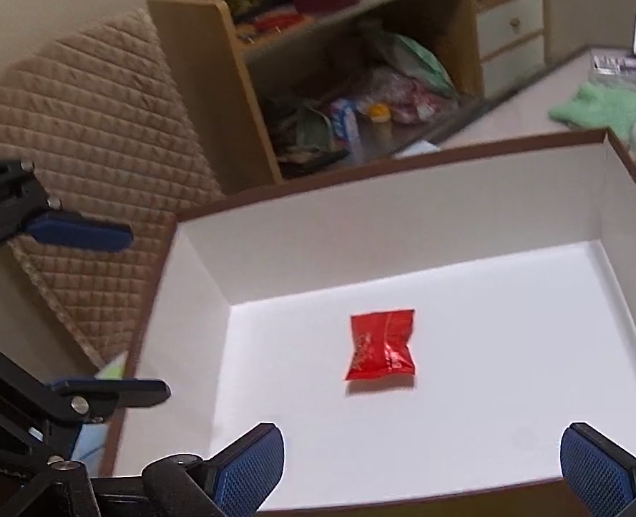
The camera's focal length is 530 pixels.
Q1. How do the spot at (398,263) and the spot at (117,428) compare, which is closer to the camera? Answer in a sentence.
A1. I'd say the spot at (117,428).

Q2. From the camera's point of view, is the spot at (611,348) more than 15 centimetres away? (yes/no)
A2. Yes

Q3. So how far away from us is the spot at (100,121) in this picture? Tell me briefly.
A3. About 90.8 centimetres from the camera.

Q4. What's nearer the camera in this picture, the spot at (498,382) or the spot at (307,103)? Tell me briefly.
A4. Should be the spot at (498,382).

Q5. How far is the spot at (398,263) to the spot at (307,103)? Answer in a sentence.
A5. The distance is about 87.1 centimetres.

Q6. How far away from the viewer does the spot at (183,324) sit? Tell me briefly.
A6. Approximately 39.7 centimetres.

